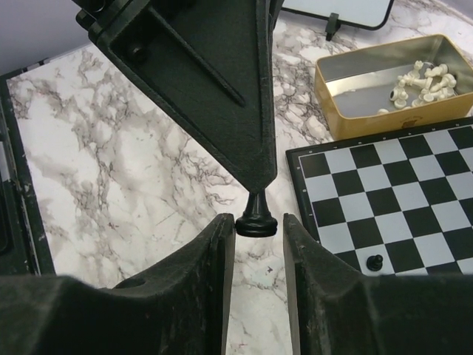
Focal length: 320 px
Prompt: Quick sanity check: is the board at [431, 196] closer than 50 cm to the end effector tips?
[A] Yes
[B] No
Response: A

